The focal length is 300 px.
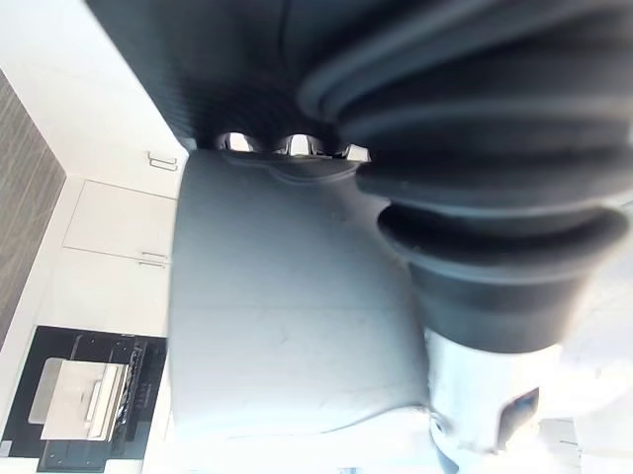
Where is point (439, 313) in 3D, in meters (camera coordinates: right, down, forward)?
(0.024, 0.014, 0.063)

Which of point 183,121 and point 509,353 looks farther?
point 183,121

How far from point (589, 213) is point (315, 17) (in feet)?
0.195

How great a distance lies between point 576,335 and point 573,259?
3.5cm

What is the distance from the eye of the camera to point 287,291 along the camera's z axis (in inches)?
2.90

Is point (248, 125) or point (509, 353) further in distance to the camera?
point (248, 125)

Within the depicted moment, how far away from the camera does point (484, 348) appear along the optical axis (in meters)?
0.061

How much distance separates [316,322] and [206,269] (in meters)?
0.030

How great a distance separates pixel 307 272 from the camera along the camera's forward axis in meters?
0.076

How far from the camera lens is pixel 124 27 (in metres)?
0.065

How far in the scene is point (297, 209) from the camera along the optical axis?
0.079 metres

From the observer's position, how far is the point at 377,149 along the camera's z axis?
0.062 meters

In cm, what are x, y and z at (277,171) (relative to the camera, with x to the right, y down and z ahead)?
(-1.3, -2.0, 8.3)

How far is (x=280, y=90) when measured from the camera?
7.1cm

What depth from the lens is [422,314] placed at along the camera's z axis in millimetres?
70

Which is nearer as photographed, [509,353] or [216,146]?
[509,353]

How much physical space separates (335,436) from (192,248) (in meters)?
0.059

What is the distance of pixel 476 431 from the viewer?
69 mm

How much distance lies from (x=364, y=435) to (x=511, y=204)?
2.52 inches

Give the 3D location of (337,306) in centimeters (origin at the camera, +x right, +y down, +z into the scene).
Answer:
(0.3, 1.5, 7.4)
